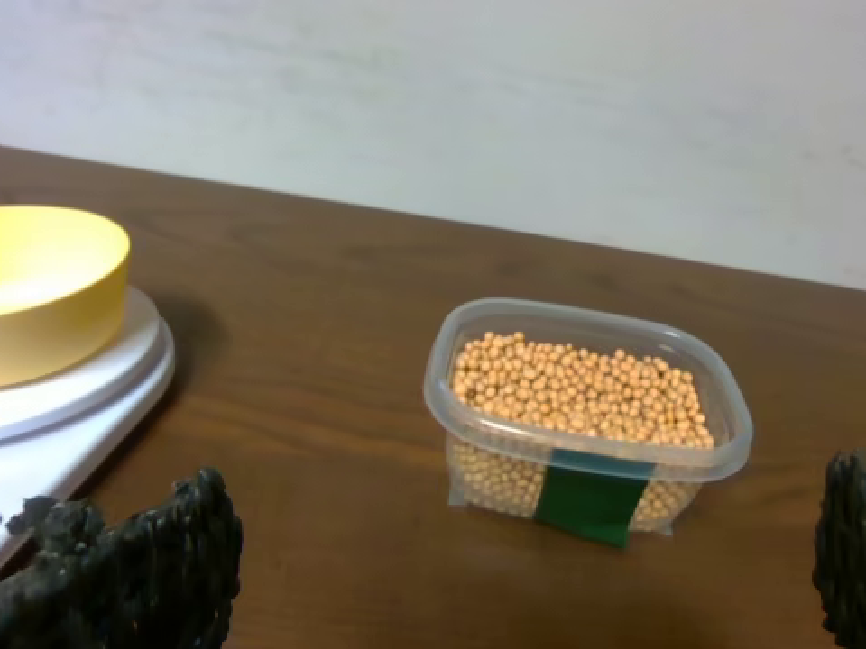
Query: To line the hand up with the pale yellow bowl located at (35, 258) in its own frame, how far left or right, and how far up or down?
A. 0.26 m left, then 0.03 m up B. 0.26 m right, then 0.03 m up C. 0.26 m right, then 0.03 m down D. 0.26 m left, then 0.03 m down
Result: D
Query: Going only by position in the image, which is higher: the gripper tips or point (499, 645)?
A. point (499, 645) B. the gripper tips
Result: B
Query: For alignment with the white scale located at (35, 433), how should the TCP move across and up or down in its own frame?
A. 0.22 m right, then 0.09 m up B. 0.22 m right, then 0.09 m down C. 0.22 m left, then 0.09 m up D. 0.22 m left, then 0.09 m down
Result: D
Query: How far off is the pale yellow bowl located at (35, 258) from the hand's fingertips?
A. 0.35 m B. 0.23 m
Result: A
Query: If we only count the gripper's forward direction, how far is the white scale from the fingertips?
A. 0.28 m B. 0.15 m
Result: B
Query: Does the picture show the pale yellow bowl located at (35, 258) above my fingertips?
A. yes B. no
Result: A
